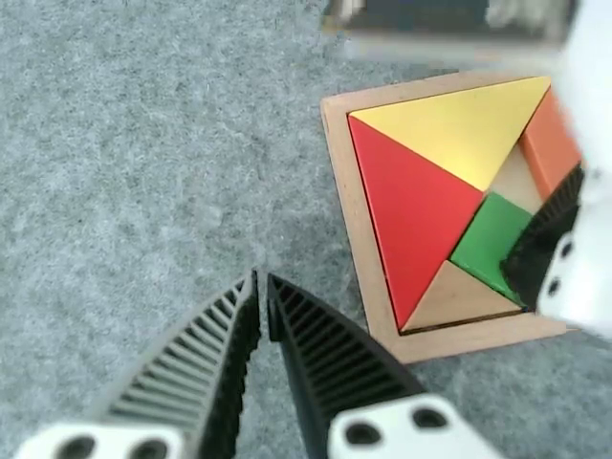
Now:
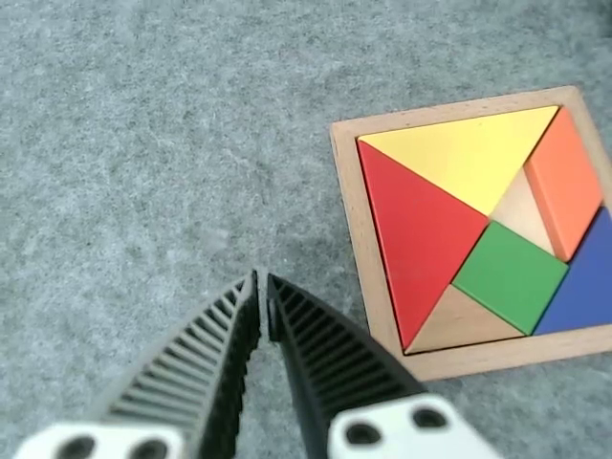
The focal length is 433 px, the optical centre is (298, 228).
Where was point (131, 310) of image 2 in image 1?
[125, 288]
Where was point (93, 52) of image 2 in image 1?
[80, 20]
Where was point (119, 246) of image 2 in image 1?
[111, 223]
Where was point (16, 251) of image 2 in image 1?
[6, 228]
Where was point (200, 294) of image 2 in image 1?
[195, 271]
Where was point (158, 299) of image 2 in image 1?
[152, 277]
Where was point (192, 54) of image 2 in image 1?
[184, 23]
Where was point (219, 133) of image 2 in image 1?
[213, 106]
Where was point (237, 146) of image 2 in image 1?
[232, 120]
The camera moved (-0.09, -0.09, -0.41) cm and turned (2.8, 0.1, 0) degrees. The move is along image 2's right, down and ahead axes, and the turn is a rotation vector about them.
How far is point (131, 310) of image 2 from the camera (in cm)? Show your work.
Match in image 1: (125, 288)
Lens distortion: small
With the camera's turn undone = (125, 288) rotated by (-2.8, -0.1, 0) degrees = (123, 310)
Parallax in x = 123 − 131 = -8 px, too small to triangulate
Depth by eye ≈ 17.8 cm
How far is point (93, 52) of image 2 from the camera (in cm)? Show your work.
Match in image 1: (80, 20)
Lens distortion: small
With the camera's turn undone = (80, 20) rotated by (-2.8, -0.1, 0) degrees = (84, 45)
Parallax in x = 84 − 93 = -9 px, too small to triangulate
Depth by eye ≈ 21.5 cm
